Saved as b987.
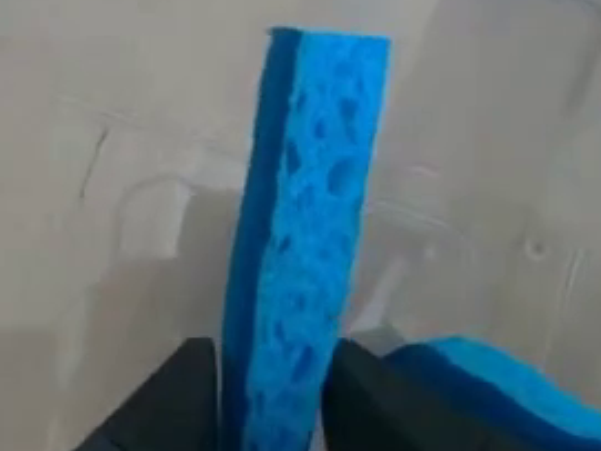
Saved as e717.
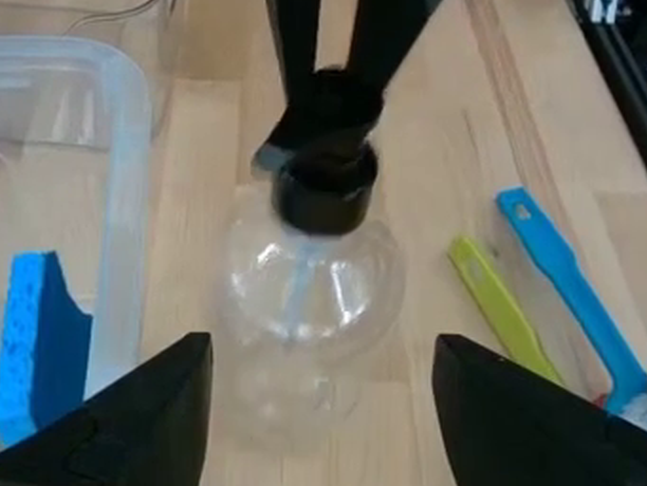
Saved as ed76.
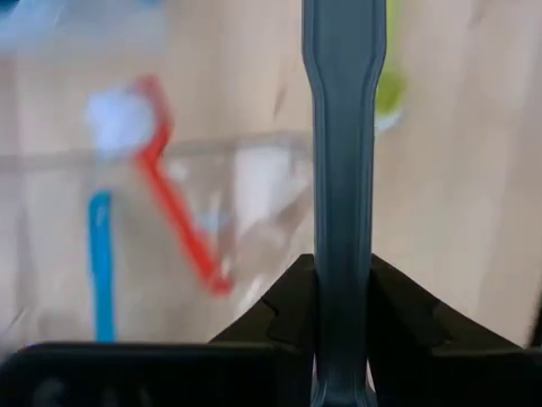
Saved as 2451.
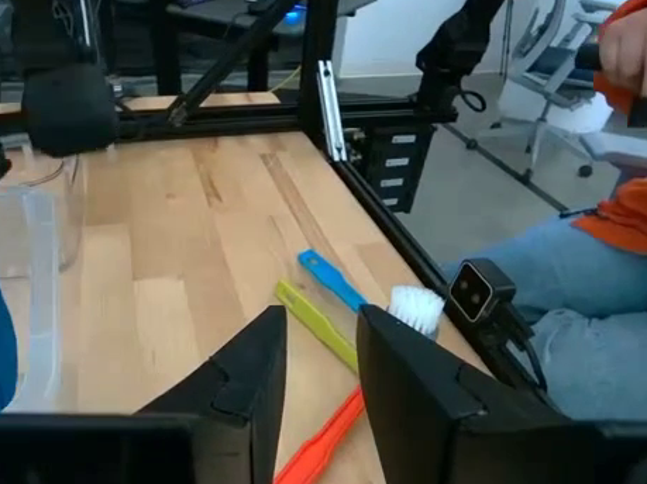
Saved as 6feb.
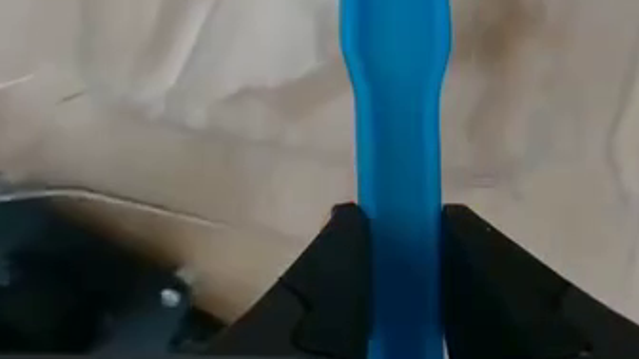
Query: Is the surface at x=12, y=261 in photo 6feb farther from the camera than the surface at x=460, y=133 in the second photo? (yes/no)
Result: No.
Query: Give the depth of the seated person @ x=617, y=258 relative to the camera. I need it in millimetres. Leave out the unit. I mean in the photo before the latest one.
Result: 772
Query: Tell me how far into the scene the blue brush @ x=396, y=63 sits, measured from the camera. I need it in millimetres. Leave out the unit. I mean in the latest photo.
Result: 94
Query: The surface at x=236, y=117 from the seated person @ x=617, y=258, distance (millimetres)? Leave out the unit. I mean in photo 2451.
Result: 652
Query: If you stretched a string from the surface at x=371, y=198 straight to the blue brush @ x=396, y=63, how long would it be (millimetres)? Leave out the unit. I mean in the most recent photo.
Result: 21
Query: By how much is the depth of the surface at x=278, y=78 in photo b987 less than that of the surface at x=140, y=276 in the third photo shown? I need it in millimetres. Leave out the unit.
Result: 260
